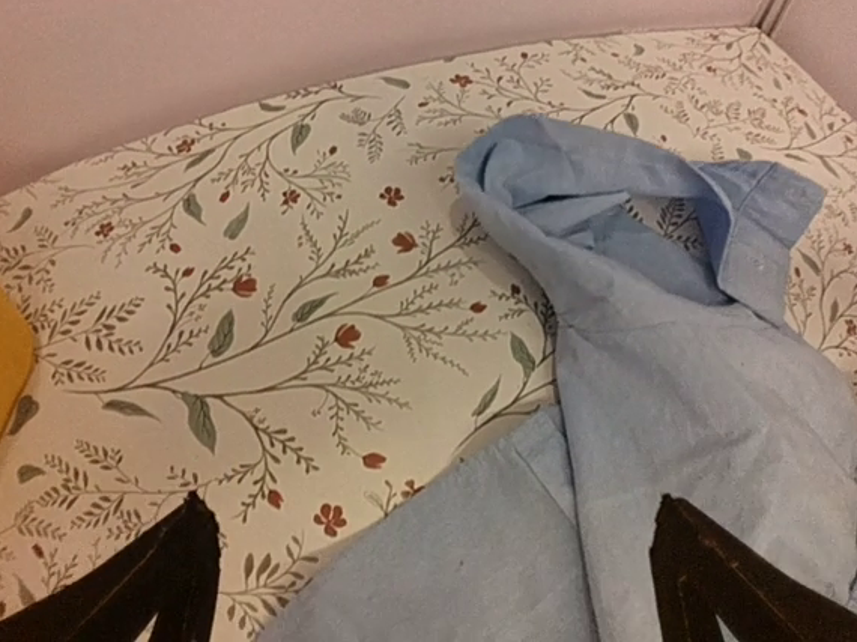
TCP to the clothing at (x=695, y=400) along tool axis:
14 centimeters
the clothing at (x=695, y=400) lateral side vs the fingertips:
right
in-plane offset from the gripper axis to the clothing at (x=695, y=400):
right by 14 centimeters and down by 9 centimeters
